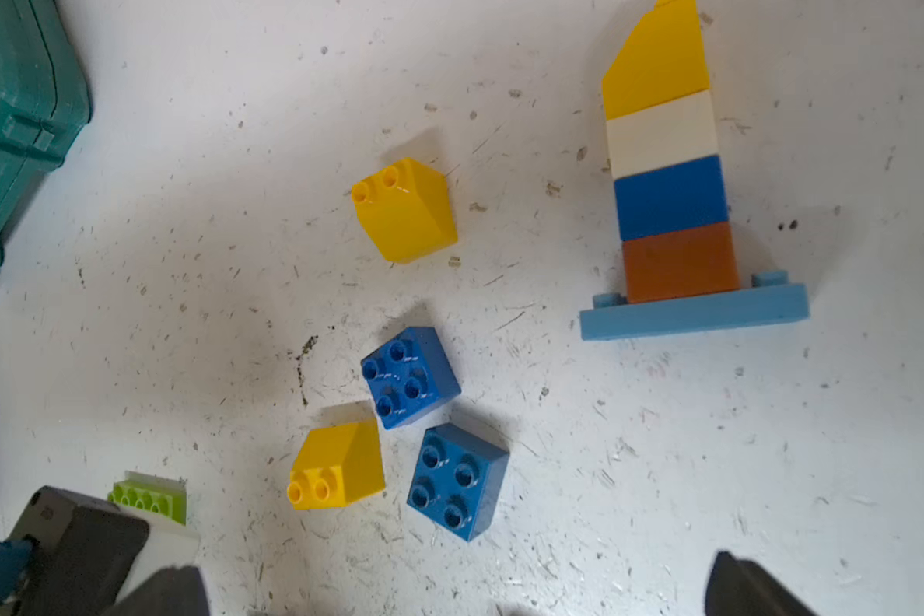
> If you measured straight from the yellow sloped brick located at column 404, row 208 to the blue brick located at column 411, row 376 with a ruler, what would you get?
66 mm
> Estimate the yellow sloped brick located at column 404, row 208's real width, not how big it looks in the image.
40 mm
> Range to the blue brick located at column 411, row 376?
219 mm
